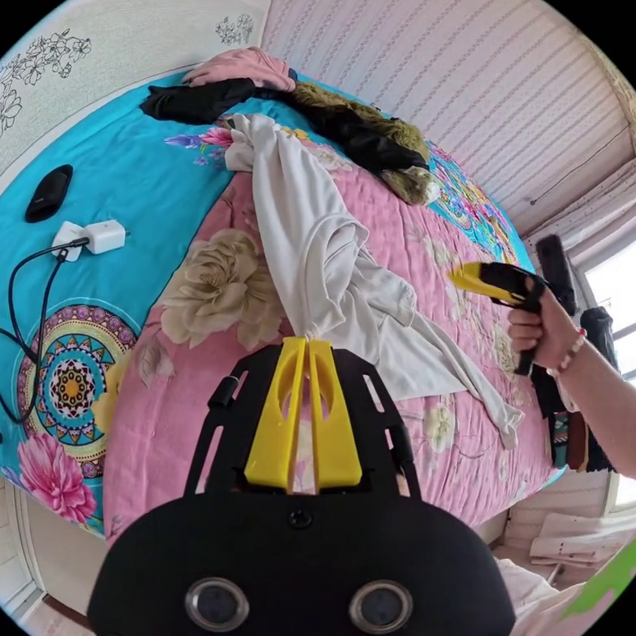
**So how far away from us is the surface at (372, 466) in this picture? A rough figure will do. Tell me briefly.**
Roughly 6 centimeters from the viewpoint.

**Check whether the distance from the camera to the surface at (224, 359) is below 16 centimeters.**
No.

**which one is more distant the surface at (146, 275) or the surface at (260, 268)
Tell me briefly.**
The surface at (260, 268), it's more distant.

